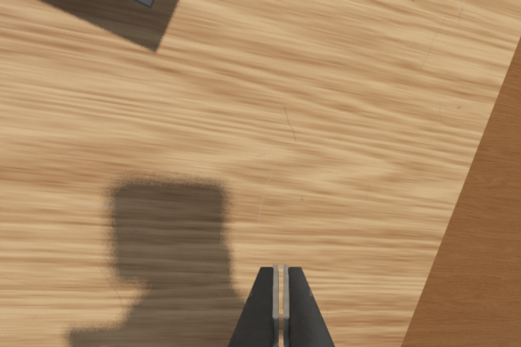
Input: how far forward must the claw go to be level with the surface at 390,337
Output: ~16.3 cm
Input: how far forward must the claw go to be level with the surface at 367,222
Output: ~15.7 cm
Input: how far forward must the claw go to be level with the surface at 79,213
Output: ~11.1 cm
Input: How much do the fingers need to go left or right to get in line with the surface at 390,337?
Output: right by 6.4 cm
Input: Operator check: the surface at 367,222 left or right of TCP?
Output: right
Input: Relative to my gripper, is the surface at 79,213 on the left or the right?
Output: left
